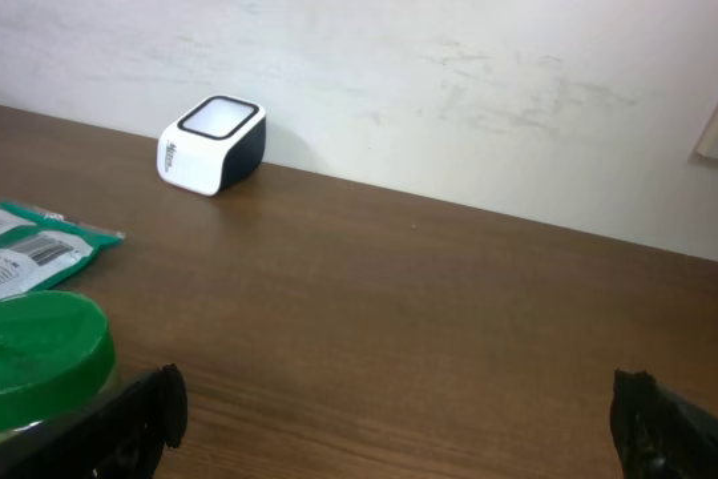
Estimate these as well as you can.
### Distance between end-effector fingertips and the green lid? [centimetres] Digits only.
18.4

